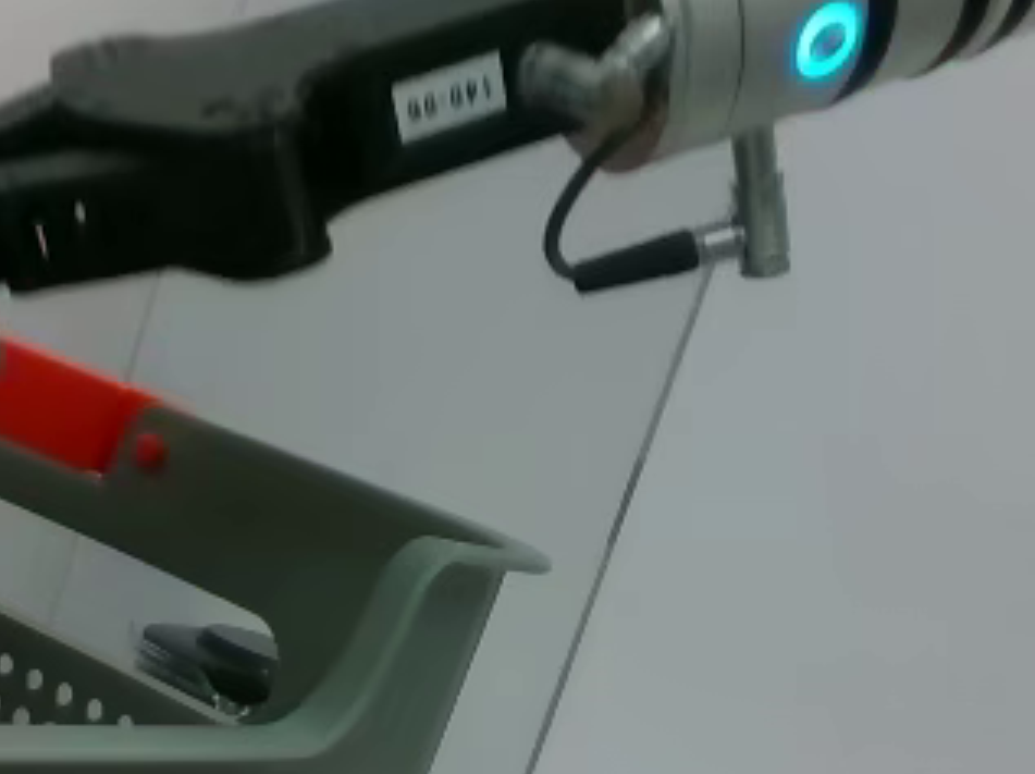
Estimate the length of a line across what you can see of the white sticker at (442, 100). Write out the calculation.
Physical size ~ 2.2 cm
Edge pixels: (396, 115), (502, 81)
Size in the image = sqrt((502 - 396)**2 + (115 - 81)**2) = 111 px
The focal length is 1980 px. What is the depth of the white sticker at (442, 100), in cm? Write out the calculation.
Distance = focal length * physical size / size in the image = 1980 * 2.2 / 111 = 39.2 cm
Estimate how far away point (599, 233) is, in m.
0.878
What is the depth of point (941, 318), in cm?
91.3
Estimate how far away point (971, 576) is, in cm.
90.6
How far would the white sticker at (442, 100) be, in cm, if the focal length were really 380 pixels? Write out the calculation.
Distance = focal length * physical size / size in the image = 380 * 2.2 / 111 = 7.5 cm
